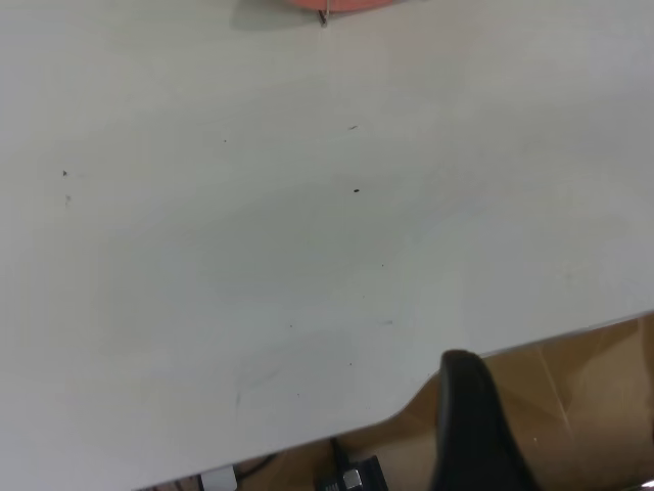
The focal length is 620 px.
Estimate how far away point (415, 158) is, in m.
0.458
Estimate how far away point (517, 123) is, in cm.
46.4
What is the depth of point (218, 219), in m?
0.447
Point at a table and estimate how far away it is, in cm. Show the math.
Location: (308, 257)
Edges: (327, 29), (327, 436)
Apparent size = 436 - 29 = 407 px
Real size ≈ 30.7 cm
Depth = focal length × real size / apparent size = 620 × 30.7 / 407 = 46.8 cm
